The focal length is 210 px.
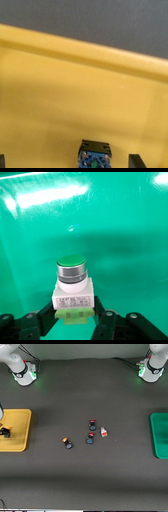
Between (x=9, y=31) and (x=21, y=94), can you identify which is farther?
(x=21, y=94)

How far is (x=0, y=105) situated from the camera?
24.4 cm

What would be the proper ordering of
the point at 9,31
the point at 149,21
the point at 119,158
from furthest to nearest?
the point at 119,158
the point at 149,21
the point at 9,31

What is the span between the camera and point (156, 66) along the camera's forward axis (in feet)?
0.687

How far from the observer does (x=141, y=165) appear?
0.434ft

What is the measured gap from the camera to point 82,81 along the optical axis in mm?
237

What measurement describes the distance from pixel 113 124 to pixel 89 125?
0.089ft

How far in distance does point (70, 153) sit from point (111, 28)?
151 mm

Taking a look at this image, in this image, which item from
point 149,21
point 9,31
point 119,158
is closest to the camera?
point 9,31

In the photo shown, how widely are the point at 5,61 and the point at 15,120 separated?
70 millimetres

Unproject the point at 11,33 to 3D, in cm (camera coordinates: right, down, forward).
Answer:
(-7.1, -5.0, 20.5)

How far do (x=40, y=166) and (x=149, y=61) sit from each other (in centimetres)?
17.6

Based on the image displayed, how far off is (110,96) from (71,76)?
0.049 m

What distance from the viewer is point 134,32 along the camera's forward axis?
228 mm

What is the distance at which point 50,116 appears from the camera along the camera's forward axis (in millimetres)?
244

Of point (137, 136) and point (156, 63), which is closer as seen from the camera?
point (156, 63)

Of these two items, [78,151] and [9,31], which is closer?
[9,31]

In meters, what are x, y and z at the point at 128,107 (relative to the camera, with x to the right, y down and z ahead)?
(0.050, 0.027, 0.240)

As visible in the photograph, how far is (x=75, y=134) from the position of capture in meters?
0.247

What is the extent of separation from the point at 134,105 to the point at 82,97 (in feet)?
0.192

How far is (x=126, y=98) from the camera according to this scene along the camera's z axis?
0.782 feet

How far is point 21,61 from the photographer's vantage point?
0.771 ft

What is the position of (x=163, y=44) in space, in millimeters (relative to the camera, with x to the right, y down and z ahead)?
(85, -42, 229)
